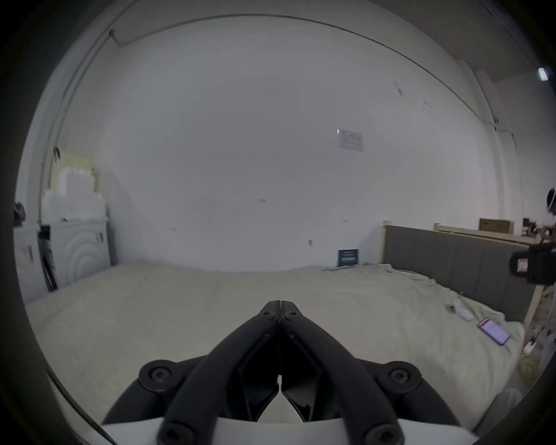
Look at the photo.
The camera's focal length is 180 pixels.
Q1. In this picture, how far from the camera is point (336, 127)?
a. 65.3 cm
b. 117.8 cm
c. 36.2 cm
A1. b. 117.8 cm

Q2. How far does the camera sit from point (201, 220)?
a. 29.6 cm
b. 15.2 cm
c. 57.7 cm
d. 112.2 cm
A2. d. 112.2 cm

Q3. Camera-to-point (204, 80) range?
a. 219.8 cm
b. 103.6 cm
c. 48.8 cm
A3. b. 103.6 cm

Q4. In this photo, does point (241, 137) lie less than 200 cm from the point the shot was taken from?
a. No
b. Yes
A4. b. Yes

